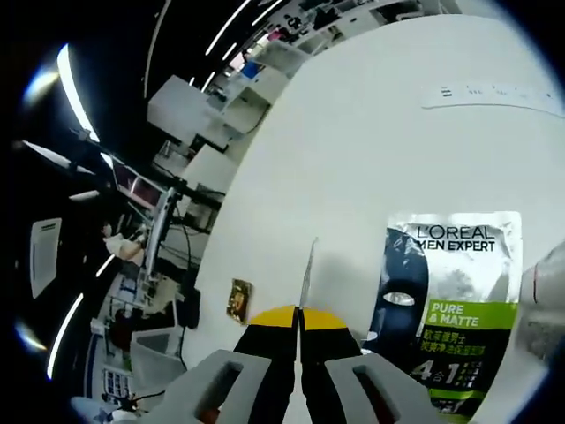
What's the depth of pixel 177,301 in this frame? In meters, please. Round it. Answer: Maybe 1.07 m.
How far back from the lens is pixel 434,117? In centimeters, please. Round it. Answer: The depth is 14 cm.
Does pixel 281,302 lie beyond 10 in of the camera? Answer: no
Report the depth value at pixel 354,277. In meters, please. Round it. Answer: Estimated at 0.15 m.
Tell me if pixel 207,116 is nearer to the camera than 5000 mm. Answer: yes
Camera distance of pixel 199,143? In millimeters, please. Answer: That's 3495 mm.
